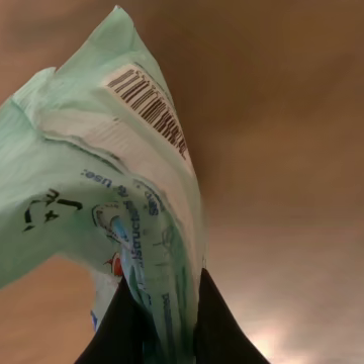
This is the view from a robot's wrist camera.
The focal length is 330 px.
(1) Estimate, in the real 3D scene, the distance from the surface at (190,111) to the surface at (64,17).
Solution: Somewhere around 101 mm.
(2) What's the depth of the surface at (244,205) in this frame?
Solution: I'd say 185 mm.
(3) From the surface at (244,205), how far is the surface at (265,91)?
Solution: They're about 62 mm apart.
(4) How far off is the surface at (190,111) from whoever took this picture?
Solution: I'd estimate 187 mm.
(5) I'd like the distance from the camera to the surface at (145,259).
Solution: 72 mm, roughly.
